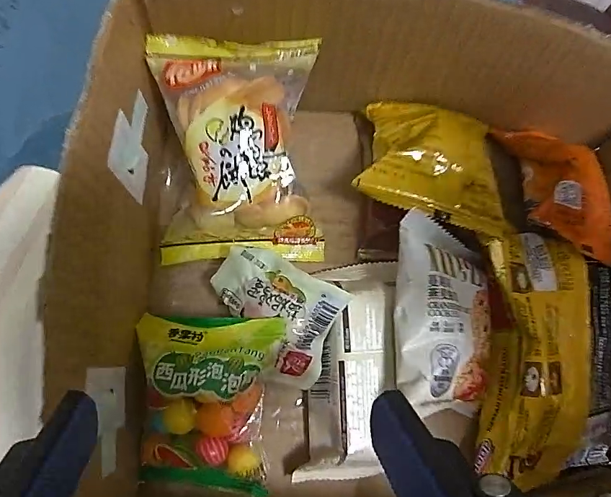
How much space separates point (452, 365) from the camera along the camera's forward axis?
191mm

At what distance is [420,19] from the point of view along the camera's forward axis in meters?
0.189

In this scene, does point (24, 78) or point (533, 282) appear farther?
point (24, 78)

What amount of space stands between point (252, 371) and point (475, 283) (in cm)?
12.4

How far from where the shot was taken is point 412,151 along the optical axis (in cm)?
21.4

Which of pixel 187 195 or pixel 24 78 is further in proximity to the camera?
pixel 24 78

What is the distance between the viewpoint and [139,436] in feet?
0.649

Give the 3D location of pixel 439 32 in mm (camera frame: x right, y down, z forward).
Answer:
(70, -107, 195)

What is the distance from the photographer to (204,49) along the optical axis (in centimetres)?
19.5

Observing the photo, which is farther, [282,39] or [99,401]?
[282,39]

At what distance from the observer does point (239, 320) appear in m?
0.198

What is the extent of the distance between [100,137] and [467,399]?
0.693 feet

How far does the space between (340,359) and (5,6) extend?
36.84 inches

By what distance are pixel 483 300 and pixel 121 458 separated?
0.197 meters

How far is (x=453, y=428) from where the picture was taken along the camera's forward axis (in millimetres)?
225

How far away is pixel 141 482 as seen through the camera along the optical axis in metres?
0.196

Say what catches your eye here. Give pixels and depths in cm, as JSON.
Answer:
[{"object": "yellow-and-black pack", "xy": [546, 363], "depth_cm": 19.7}, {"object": "orange bag", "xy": [563, 187], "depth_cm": 21.2}, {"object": "white cookie pouch", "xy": [441, 320], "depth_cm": 19.4}, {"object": "crumpled yellow bag", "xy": [433, 166], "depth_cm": 21.4}, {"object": "small white packet", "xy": [279, 309], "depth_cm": 19.9}, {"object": "yellow rice-cracker bag", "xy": [240, 146], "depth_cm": 20.6}]

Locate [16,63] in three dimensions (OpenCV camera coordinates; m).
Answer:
(-0.505, -0.351, 0.626)
